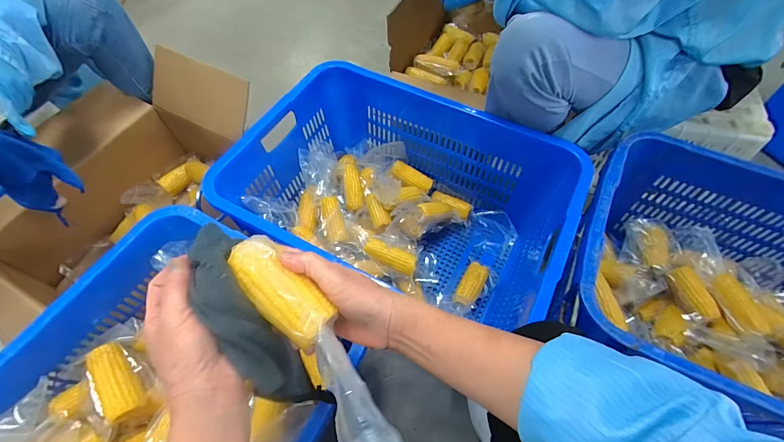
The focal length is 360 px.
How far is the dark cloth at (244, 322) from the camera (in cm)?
31.1
